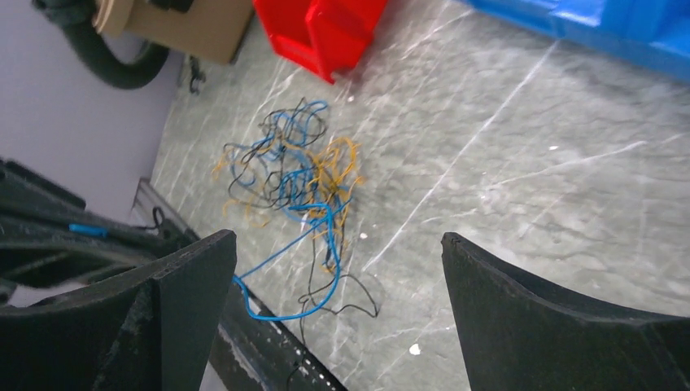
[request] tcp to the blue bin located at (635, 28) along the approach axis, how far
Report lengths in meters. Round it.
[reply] 0.08
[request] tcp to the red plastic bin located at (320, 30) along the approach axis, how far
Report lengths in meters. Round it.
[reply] 0.23
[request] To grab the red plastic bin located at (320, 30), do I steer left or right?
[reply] left
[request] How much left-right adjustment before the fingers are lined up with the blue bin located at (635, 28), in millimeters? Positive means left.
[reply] -138
